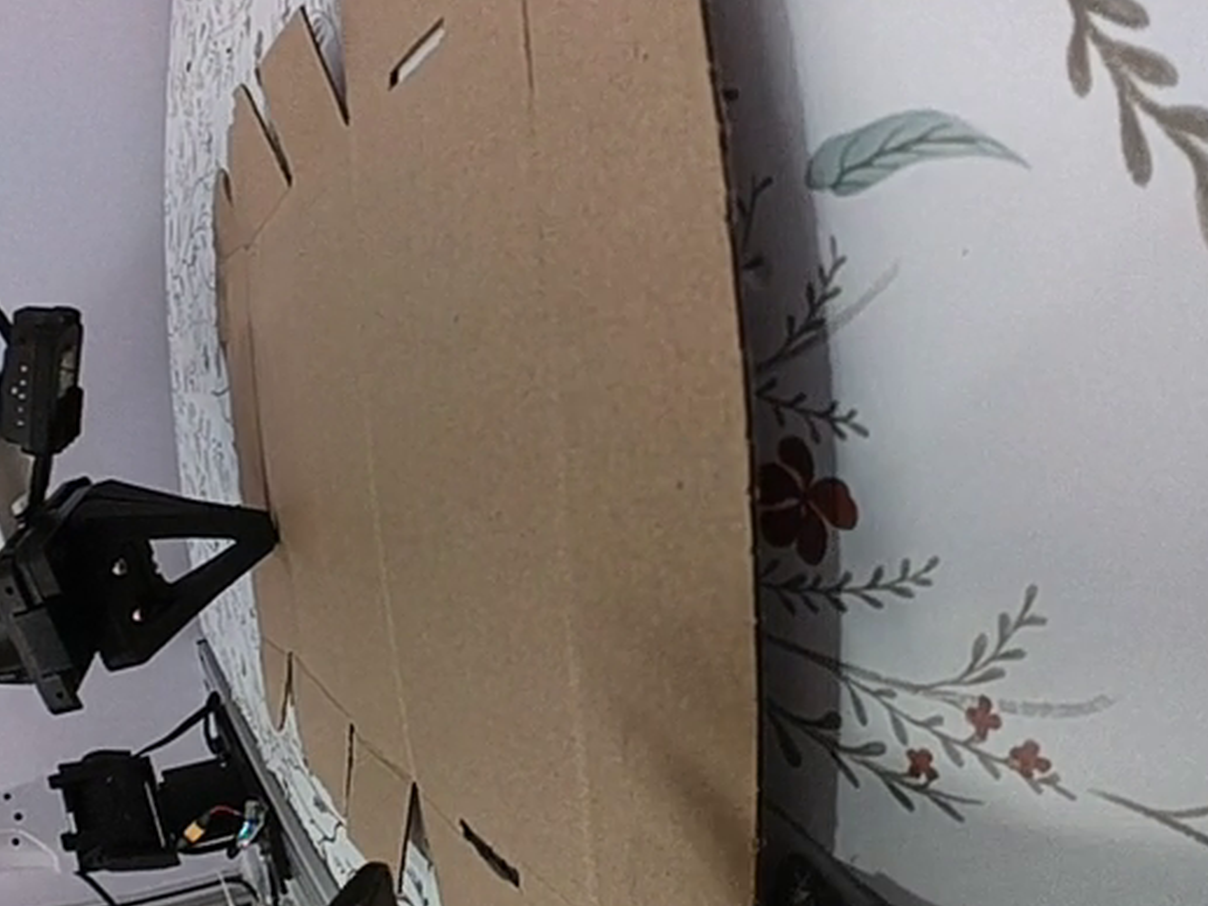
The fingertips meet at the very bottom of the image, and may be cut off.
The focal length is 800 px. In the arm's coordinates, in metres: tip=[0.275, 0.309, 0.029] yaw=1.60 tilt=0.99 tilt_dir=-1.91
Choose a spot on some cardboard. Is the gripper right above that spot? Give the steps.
Cardboard: at (480, 276)
Where the gripper would land: (683, 854)
Offset right in the picture ≈ -0.049 m
Offset up in the picture ≈ 0.083 m
Picture right, in the arm's axes = (cos(yaw), sin(yaw)) = (cos(1.60), sin(1.60)) = (-0.029, 1.000)
Picture up, in the arm's axes = (-sin(yaw), cos(yaw)) = (-1.000, -0.029)
Move = offset right × picture right + offset up × picture up = -0.049 × (-0.029, 1.000) + 0.083 × (-1.000, -0.029) = (-0.082, -0.051) m
Target = tip + move = (0.275, 0.309) + (-0.082, -0.051) = (0.193, 0.258) m
Length of the move = √((-0.082)² + (-0.051)²) = 0.097 m
Lined up (within 0.02 m)? 0.097 ≥ 0.02, so no
